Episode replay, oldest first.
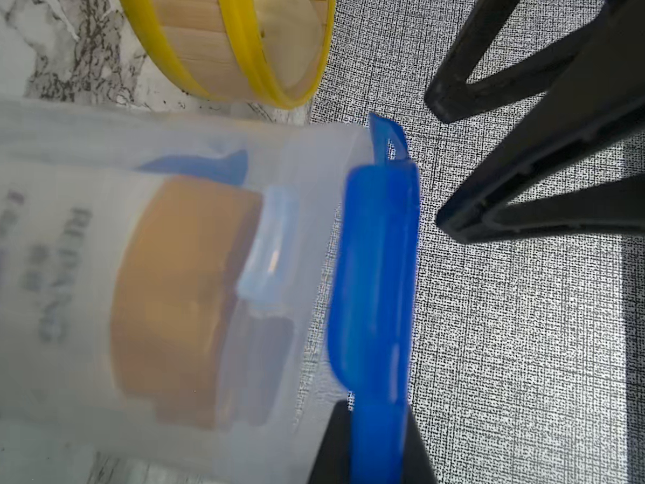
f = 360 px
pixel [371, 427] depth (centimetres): 7.5
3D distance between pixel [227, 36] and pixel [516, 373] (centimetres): 45.7
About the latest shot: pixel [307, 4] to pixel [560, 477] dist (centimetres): 52.3
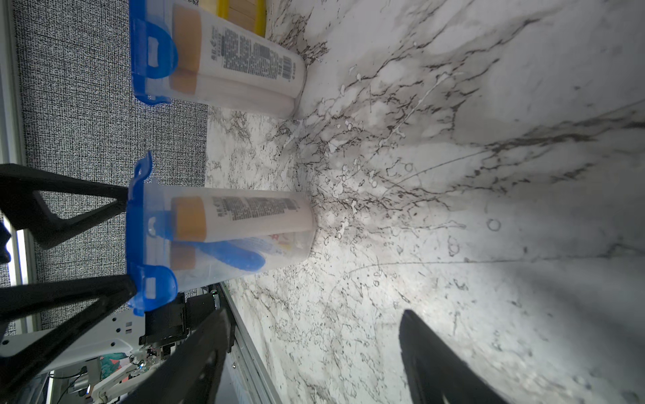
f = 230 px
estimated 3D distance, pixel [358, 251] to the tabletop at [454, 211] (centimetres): 7.8
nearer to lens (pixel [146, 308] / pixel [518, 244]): pixel [518, 244]
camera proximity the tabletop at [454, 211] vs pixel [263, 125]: tabletop at [454, 211]
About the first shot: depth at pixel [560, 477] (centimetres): 40.3
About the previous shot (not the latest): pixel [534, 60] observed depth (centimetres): 10.7
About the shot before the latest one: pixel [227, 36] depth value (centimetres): 18.2
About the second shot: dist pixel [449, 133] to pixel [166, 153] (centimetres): 76.8
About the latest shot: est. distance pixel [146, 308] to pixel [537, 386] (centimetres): 20.2
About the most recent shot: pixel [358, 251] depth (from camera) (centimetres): 18.2
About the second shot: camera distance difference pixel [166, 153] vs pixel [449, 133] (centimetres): 55.6
